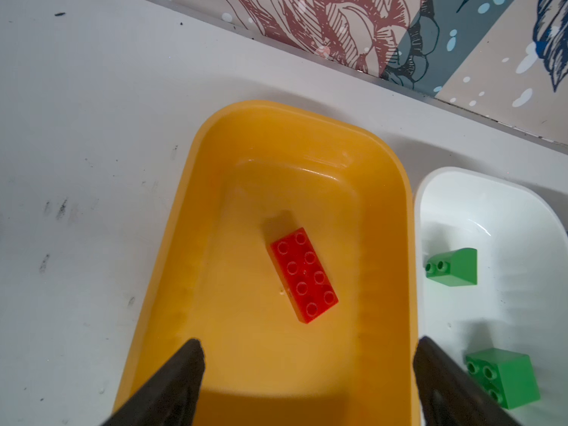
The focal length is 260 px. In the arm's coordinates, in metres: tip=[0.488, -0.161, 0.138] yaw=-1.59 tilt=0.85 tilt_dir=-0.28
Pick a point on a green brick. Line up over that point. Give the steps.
Green brick: pixel (451, 267)
Spot straight below the gripper: (262, 326)
Gap right in the image ≈ 0.161 m
Gap up in the image ≈ 0.041 m
Image right, in the arm's axes = (cos(yaw), sin(yaw)) = (cos(-1.59), sin(-1.59)) = (-0.019, -1.000)
Image up, in the arm's axes = (-sin(yaw), cos(yaw)) = (1.000, -0.019)
Move = gap right · image right + gap up · image up = 0.161 · (-0.019, -1.000) + 0.041 · (1.000, -0.019) = (0.038, -0.162) m
Target = tip + move = (0.488, -0.161) + (0.038, -0.162) = (0.526, -0.323) m
Distance to move = √(0.038² + (-0.162)²) = 0.166 m
Lined up already (within 0.02 m)? 0.166 ≥ 0.02, so no
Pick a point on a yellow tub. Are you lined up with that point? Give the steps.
Yellow tub: pixel (284, 169)
Spot straight below the gripper: (262, 326)
Gap right in the image ≈ 0.014 m
Gap up in the image ≈ 0.126 m
Image right, in the arm's axes = (cos(yaw), sin(yaw)) = (cos(-1.59), sin(-1.59)) = (-0.019, -1.000)
Image up, in the arm's axes = (-sin(yaw), cos(yaw)) = (1.000, -0.019)
Move = gap right · image right + gap up · image up = 0.014 · (-0.019, -1.000) + 0.126 · (1.000, -0.019) = (0.126, -0.016) m
Target = tip + move = (0.488, -0.161) + (0.126, -0.016) = (0.614, -0.177) m
Distance to move = √(0.126² + (-0.016)²) = 0.127 m
Lined up (within 0.02 m)? 0.127 ≥ 0.02, so no
